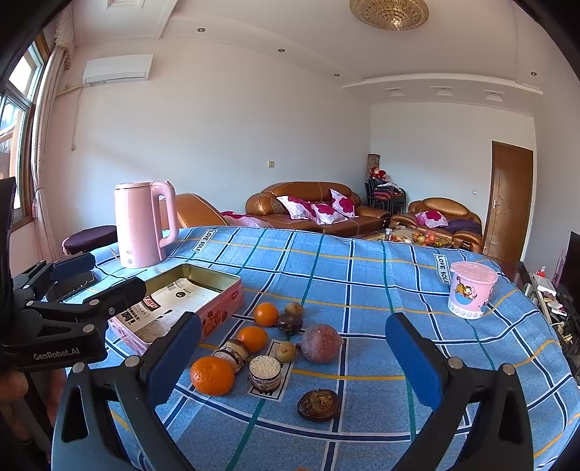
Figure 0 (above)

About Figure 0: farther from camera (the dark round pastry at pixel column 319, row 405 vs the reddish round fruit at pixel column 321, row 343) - The reddish round fruit
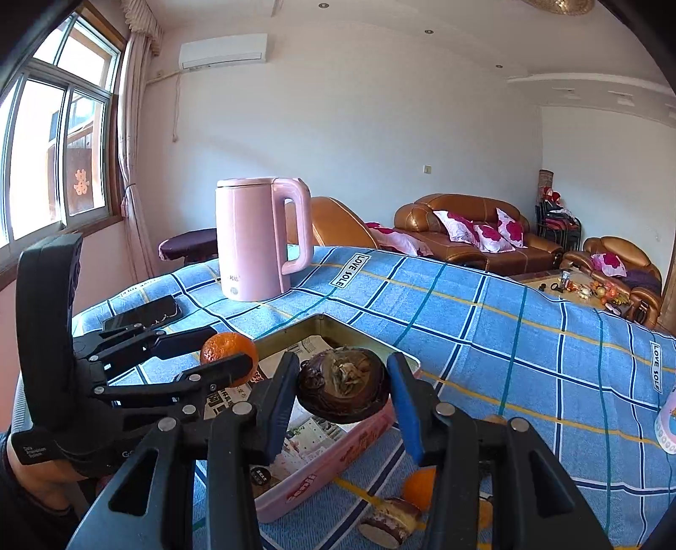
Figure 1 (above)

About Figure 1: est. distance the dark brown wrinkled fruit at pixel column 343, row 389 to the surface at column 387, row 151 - 2.62 meters
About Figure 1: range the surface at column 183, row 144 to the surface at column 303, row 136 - 1.07 meters
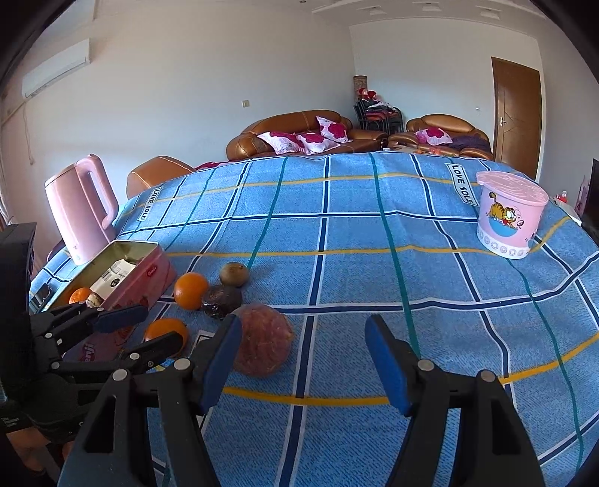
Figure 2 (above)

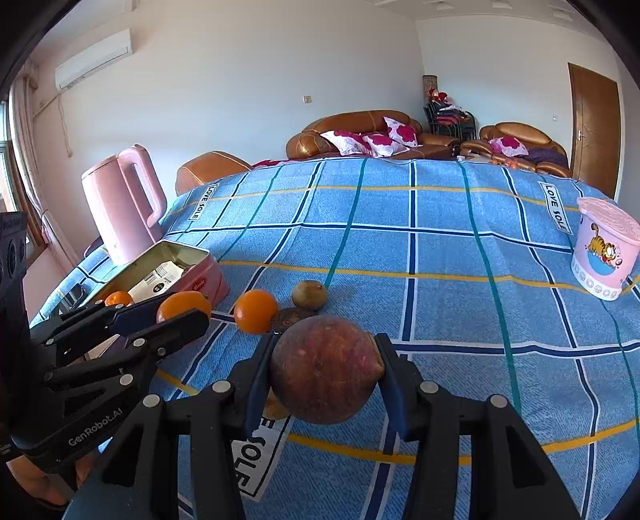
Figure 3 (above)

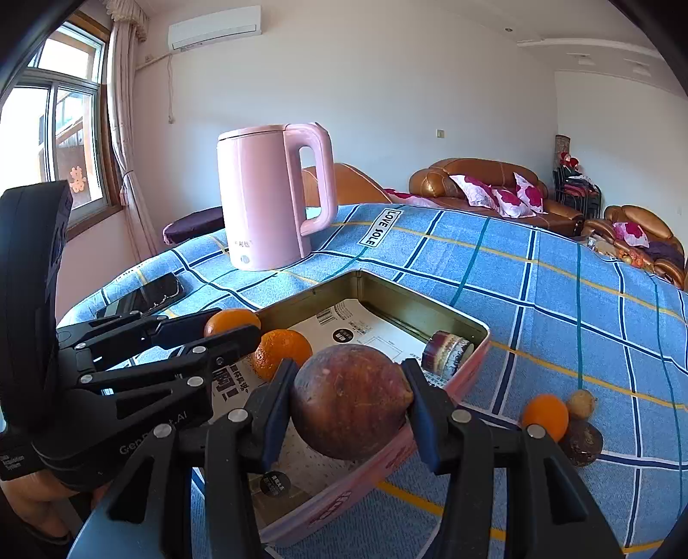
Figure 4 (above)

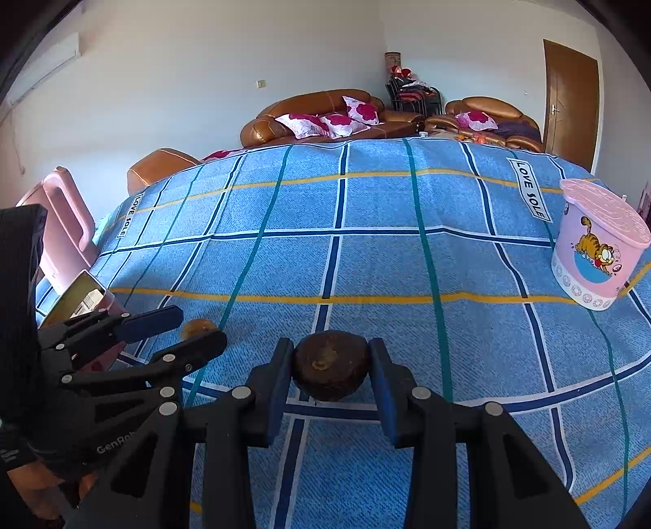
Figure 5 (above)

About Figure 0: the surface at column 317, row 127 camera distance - 3.16 meters
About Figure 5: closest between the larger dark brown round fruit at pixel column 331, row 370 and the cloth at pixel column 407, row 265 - The larger dark brown round fruit
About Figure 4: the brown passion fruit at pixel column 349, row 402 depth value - 0.08 meters
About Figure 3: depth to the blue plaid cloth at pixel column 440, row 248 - 0.24 meters
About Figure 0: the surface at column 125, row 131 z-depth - 1.53 meters
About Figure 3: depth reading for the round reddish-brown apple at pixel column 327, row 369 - 0.08 meters
